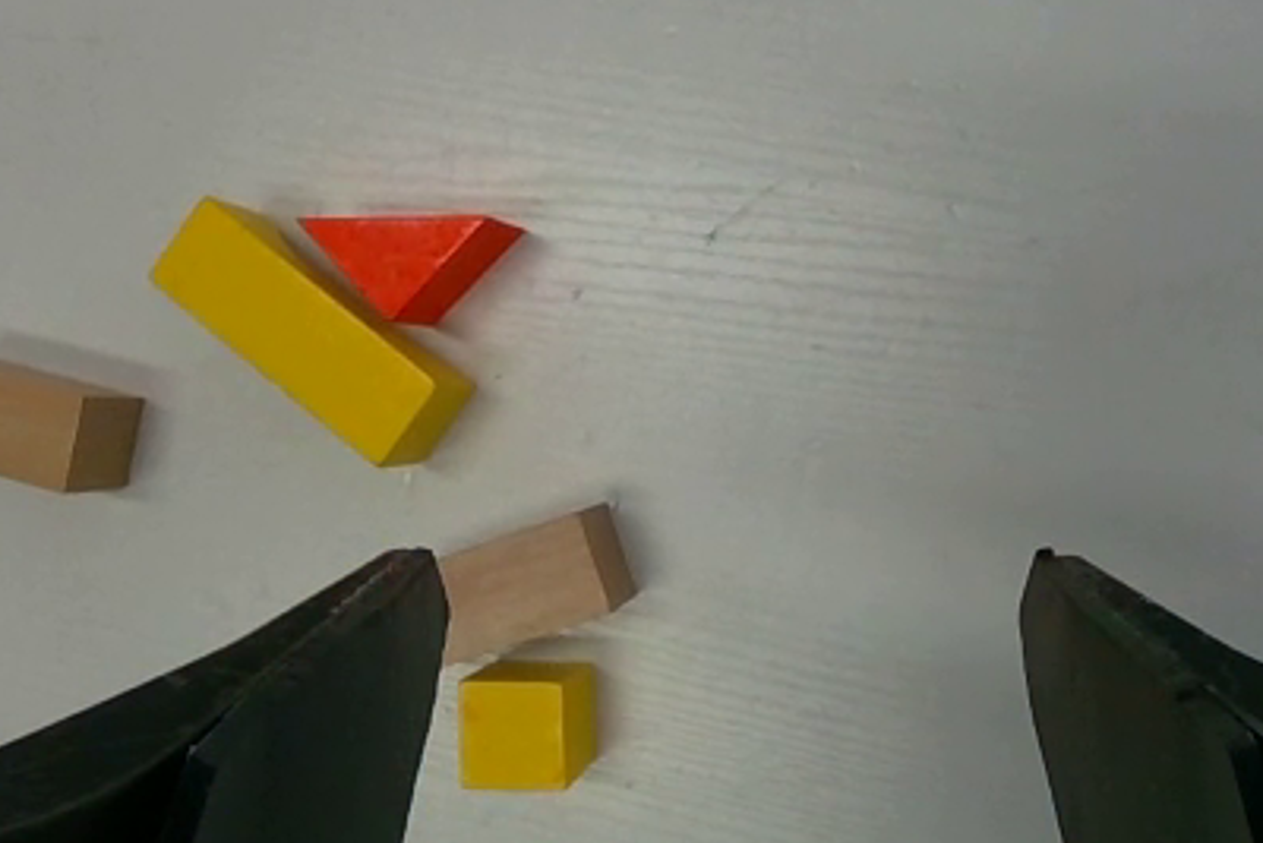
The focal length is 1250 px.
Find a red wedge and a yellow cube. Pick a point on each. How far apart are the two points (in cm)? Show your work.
Red wedge: pixel (415, 254), depth ≈ 28.3 cm
Yellow cube: pixel (528, 724), depth ≈ 28.0 cm
Offset across the image ≈ 10.9 cm
Depth offset = 28.3 - 28.0 = 0.3 cm
Total distance = √(offset across the image² + depth offset²) = √(10.9² + 0.3²) = 10.9 cm
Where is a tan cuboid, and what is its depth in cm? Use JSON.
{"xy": [17, 421], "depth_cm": 30.1}
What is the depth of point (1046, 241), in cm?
28.4
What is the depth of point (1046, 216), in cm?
28.4
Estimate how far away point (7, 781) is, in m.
0.079
